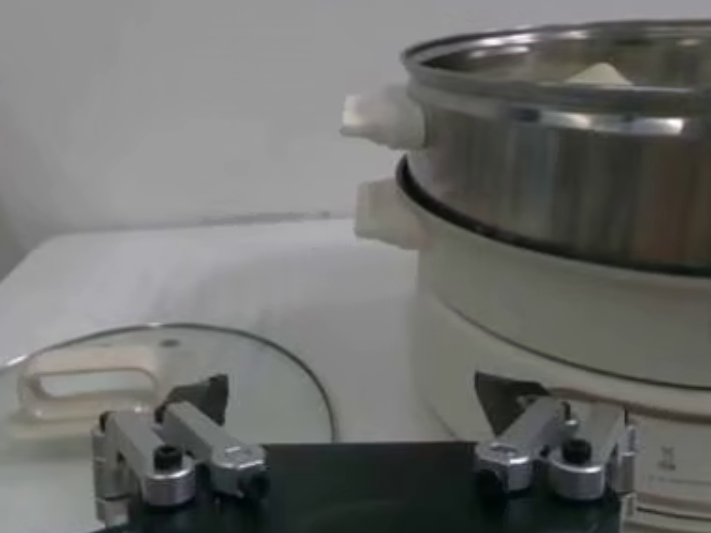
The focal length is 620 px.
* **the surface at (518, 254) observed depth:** 0.28 meters
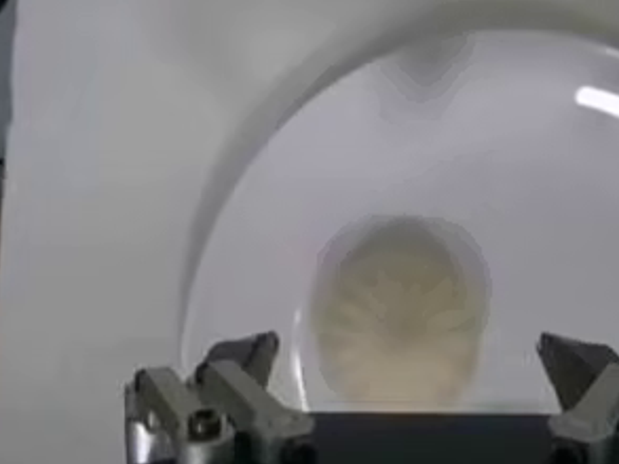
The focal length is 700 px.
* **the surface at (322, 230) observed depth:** 0.35 meters
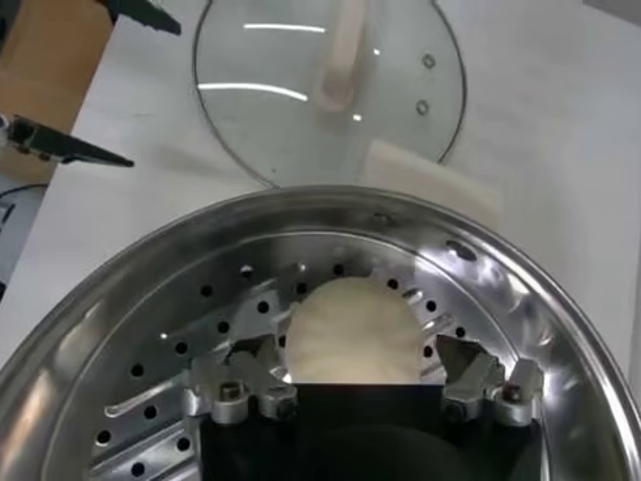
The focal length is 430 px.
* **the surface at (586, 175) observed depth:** 0.48 meters
